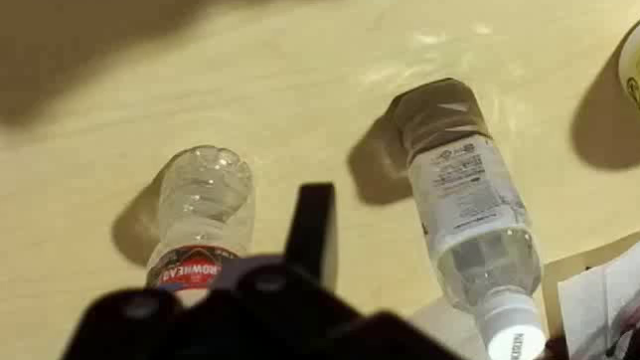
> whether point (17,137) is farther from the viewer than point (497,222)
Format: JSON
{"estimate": true}
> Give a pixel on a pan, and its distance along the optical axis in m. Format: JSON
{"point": null, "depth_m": null}
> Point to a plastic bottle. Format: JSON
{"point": [202, 218]}
